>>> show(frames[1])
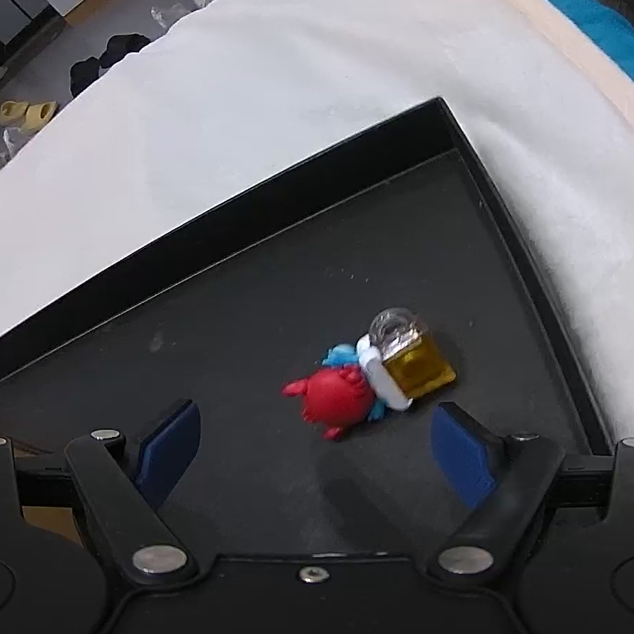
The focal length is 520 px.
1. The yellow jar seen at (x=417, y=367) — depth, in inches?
7.0
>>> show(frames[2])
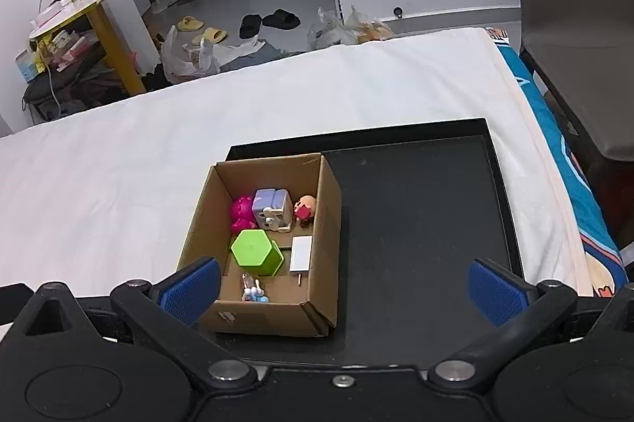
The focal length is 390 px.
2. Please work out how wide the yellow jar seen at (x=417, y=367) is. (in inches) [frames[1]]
0.8
